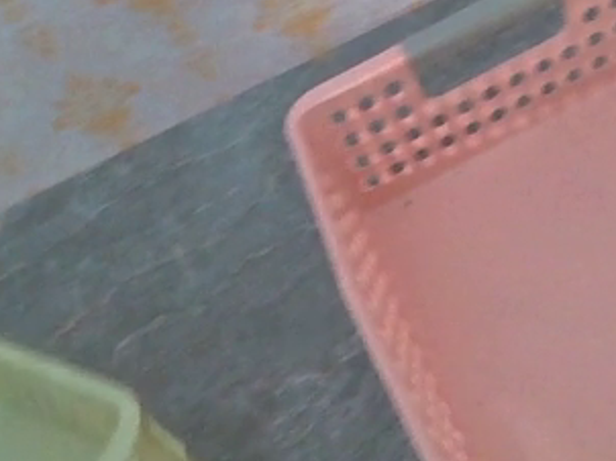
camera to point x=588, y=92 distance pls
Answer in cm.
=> Approximately 41.2cm.
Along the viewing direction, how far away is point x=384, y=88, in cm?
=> Close to 37.8cm.
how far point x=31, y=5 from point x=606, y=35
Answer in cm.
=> Best guess: 31.7cm.
